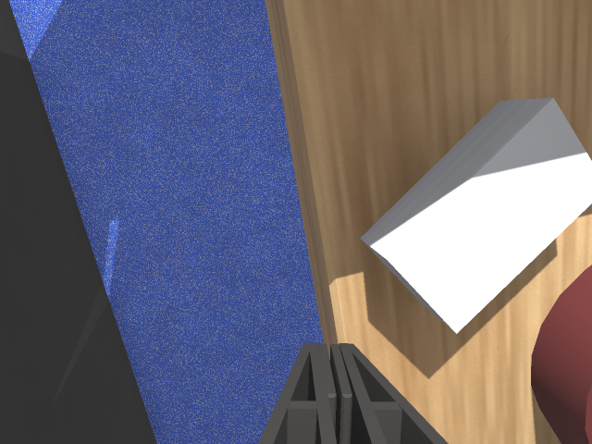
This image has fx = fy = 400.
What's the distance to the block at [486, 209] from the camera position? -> Approximately 0.109 metres
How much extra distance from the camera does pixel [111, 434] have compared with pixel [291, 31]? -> Approximately 0.580 metres
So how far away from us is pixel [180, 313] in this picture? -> Approximately 0.865 metres
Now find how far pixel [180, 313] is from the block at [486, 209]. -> Approximately 0.837 metres
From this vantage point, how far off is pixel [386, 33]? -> Approximately 0.111 metres
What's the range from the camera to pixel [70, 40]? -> Approximately 0.700 metres
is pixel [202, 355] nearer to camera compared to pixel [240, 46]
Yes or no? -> No
